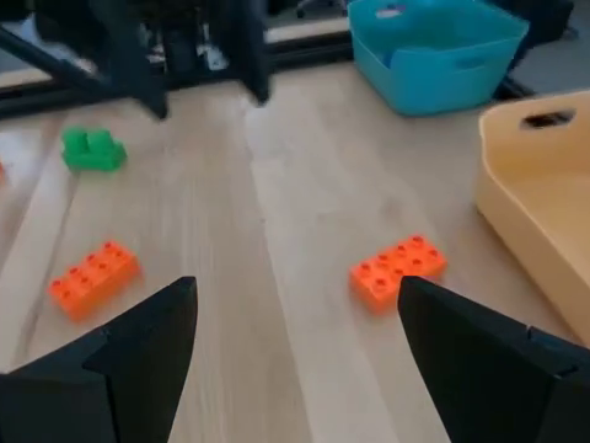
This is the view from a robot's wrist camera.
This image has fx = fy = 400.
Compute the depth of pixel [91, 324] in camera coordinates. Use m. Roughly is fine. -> 0.28 metres
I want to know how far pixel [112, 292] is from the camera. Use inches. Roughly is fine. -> 12 inches
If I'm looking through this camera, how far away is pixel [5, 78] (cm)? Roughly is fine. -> 58 centimetres
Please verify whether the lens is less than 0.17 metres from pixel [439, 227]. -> no
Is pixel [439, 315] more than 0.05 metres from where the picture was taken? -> yes
